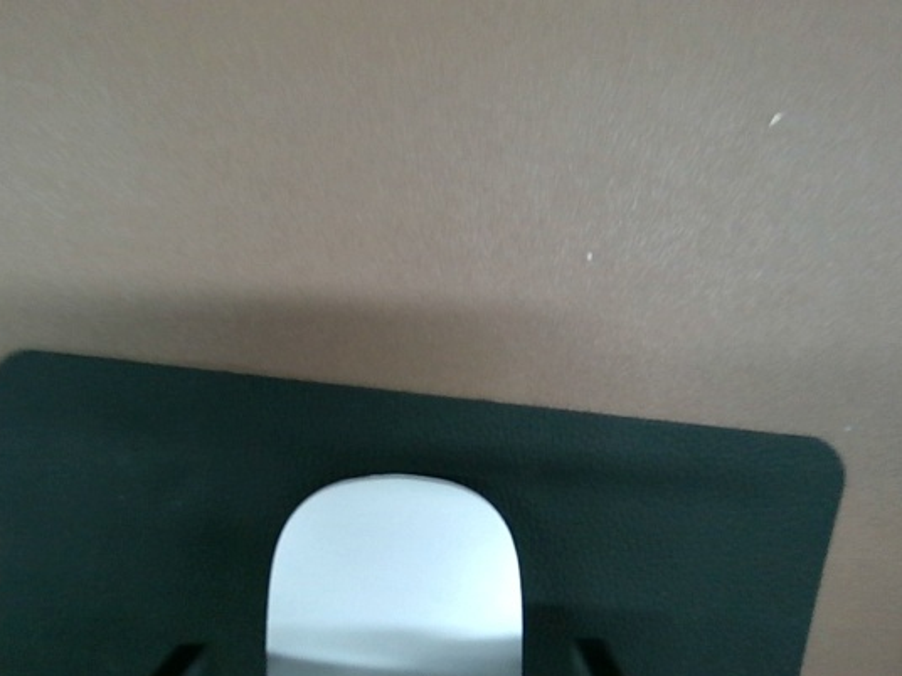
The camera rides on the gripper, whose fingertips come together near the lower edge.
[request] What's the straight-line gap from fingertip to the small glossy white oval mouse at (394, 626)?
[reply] Something like 0.018 m.
